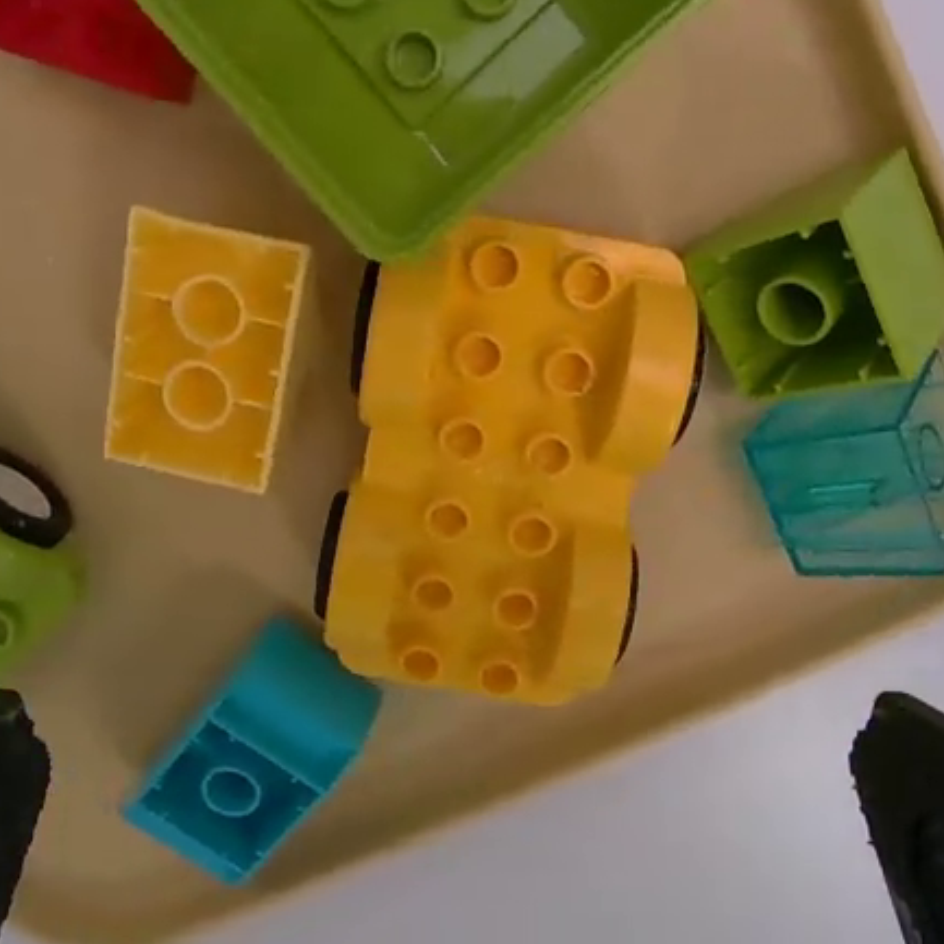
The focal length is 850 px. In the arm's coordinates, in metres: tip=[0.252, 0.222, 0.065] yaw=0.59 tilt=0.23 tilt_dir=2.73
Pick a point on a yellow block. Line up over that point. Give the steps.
Yellow block: at (201, 347)
Spot straight below the gripper: (489, 510)
Error right in the image ≈ -0.054 m
Error up in the image ≈ 0.031 m
Image right, in the arm's axes = (cos(yaw), sin(yaw)) = (cos(0.59), sin(0.59)) = (0.831, 0.556)
Image up, in the arm's axes = (-sin(yaw), cos(yaw)) = (-0.556, 0.831)
Move = error right × image right + error up × image up = -0.054 × (0.831, 0.556) + 0.031 × (-0.556, 0.831) = (-0.062, -0.004) m
Target = tip + move = (0.252, 0.222) + (-0.062, -0.004) = (0.190, 0.218) m
Distance to move = √((-0.062)² + (-0.004)²) = 0.062 m
Lined up already (within 0.02 m)? 0.062 ≥ 0.02, so no
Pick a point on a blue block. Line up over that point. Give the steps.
Blue block: at (247, 753)
Spot straight below the gripper: (489, 510)
Error right in the image ≈ -0.053 m
Error up in the image ≈ -0.059 m
Image right, in the arm's axes = (cos(yaw), sin(yaw)) = (cos(0.59), sin(0.59)) = (0.831, 0.556)
Image up, in the arm's axes = (-sin(yaw), cos(yaw)) = (-0.556, 0.831)
Move = error right × image right + error up × image up = -0.053 × (0.831, 0.556) + (-0.059) × (-0.556, 0.831) = (-0.011, -0.078) m
Target = tip + move = (0.252, 0.222) + (-0.011, -0.078) = (0.241, 0.144) m
Distance to move = √((-0.011)² + (-0.078)²) = 0.079 m
Lined up already (within 0.02 m)? 0.079 ≥ 0.02, so no
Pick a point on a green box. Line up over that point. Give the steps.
Green box: at (397, 120)
Spot straight below the gripper: (489, 510)
Error right in the image ≈ -0.016 m
Error up in the image ≈ 0.071 m
Image right, in the arm's axes = (cos(yaw), sin(yaw)) = (cos(0.59), sin(0.59)) = (0.831, 0.556)
Image up, in the arm's axes = (-sin(yaw), cos(yaw)) = (-0.556, 0.831)
Move = error right × image right + error up × image up = -0.016 × (0.831, 0.556) + 0.071 × (-0.556, 0.831) = (-0.053, 0.050) m
Target = tip + move = (0.252, 0.222) + (-0.053, 0.050) = (0.199, 0.272) m
Distance to move = √((-0.053)² + 0.050²) = 0.073 m
Lined up already (within 0.02 m)? 0.073 ≥ 0.02, so no
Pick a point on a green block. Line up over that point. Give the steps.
Green block: at (827, 293)
Spot straight below the gripper: (489, 510)
Error right in the image ≈ 0.058 m
Error up in the image ≈ 0.042 m
Image right, in the arm's axes = (cos(yaw), sin(yaw)) = (cos(0.59), sin(0.59)) = (0.831, 0.556)
Image up, in the arm's axes = (-sin(yaw), cos(yaw)) = (-0.556, 0.831)
Move = error right × image right + error up × image up = 0.058 × (0.831, 0.556) + 0.042 × (-0.556, 0.831) = (0.025, 0.067) m
Target = tip + move = (0.252, 0.222) + (0.025, 0.067) = (0.277, 0.289) m
Distance to move = √(0.025² + 0.067²) = 0.072 m
Lined up already (within 0.02 m)? 0.072 ≥ 0.02, so no
